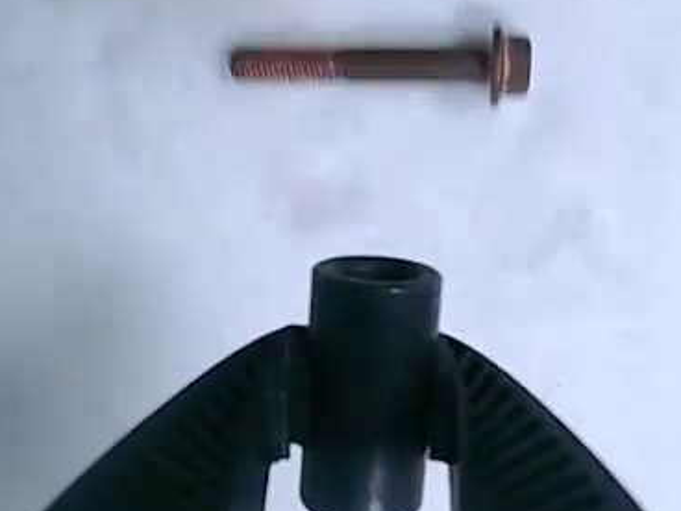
The spot at (111, 491) sits 3.8 inches from the camera.
Of the spot at (606, 448) and the spot at (374, 452), the one sitting further away is the spot at (606, 448).
Seen from the camera, the spot at (611, 302) lies at a depth of 8.8 inches.
Seen from the camera, the spot at (465, 132) lies at a depth of 8.5 inches.
The spot at (668, 480) is at a depth of 9.2 inches.
From the viewpoint of this photo, the spot at (295, 269) is 9.0 inches away.
